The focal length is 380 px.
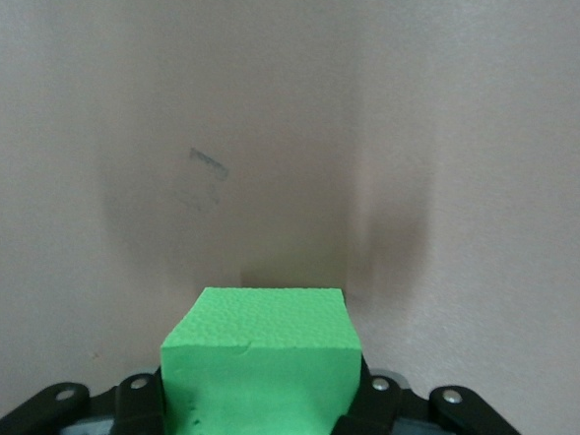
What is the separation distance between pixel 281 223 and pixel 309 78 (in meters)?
0.06

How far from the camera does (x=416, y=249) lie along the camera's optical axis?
6.26 inches

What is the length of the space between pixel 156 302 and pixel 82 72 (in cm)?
11.3

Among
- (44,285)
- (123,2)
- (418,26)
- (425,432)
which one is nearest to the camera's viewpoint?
(425,432)

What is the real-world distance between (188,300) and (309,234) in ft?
0.22

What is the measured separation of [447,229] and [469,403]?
0.07 metres

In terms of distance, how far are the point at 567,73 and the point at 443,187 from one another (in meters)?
0.06

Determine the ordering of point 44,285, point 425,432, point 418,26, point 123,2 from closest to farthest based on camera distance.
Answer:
point 425,432 → point 418,26 → point 123,2 → point 44,285

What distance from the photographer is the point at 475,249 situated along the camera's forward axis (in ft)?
0.51

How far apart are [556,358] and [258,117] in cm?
15.9

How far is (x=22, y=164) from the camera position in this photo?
0.19 m

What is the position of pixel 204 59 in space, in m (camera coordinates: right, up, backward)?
(-0.037, 0.068, -0.163)

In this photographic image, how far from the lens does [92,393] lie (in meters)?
0.20

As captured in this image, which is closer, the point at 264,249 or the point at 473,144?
the point at 473,144

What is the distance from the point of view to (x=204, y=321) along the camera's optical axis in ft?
0.42

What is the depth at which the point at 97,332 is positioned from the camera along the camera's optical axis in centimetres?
19.5

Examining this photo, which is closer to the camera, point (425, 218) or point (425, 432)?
point (425, 432)

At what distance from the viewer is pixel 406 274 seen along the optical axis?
161 millimetres

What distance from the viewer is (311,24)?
15.3 centimetres

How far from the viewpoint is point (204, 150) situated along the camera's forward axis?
0.557ft

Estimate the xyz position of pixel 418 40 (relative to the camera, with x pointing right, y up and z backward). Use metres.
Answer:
(0.050, 0.068, -0.146)

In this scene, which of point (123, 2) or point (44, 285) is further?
point (44, 285)

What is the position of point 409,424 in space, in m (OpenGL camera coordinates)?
(0.033, -0.057, -0.104)
